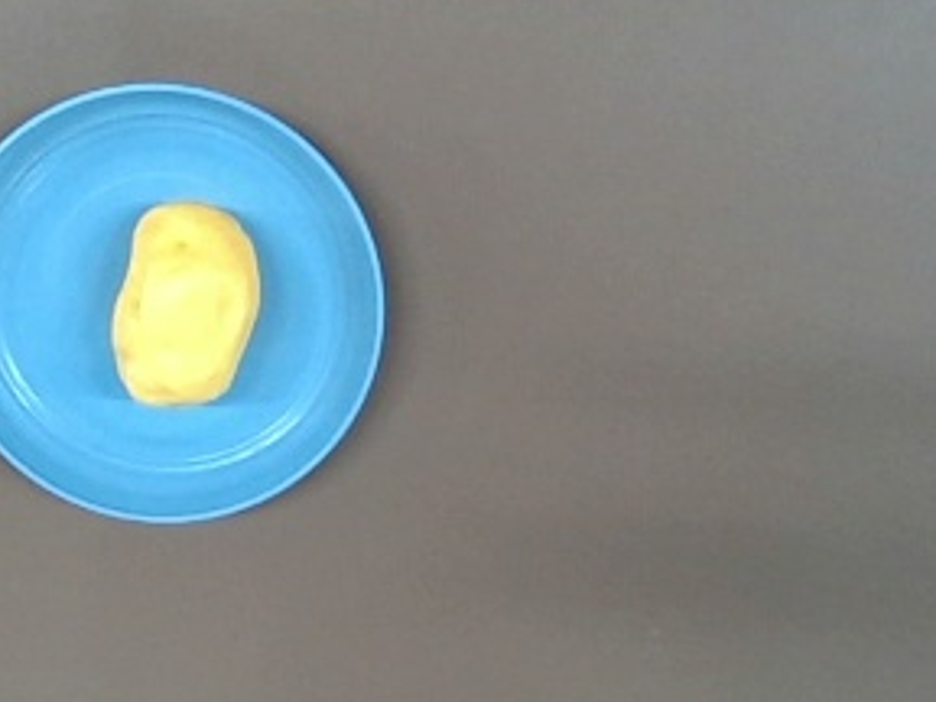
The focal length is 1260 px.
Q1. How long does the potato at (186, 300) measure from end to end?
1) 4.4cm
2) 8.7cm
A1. 2

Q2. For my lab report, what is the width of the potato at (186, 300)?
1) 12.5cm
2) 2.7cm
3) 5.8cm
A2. 3

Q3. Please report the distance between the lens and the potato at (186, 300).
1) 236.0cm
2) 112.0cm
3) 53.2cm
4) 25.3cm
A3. 3

